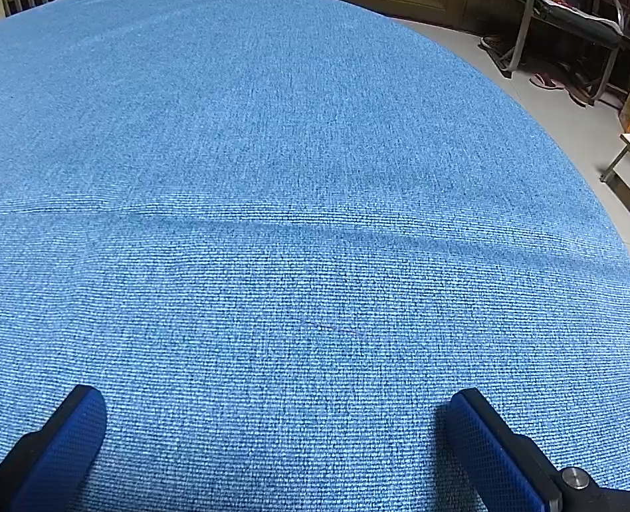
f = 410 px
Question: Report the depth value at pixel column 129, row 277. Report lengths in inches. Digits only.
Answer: 5.2

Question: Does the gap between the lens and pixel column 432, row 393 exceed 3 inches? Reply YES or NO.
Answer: YES

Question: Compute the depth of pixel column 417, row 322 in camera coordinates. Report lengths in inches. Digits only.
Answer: 5.1

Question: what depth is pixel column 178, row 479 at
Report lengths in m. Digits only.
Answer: 0.094

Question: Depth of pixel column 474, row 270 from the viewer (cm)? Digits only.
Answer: 14.7

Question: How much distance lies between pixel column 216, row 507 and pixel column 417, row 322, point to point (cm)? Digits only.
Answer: 8.3

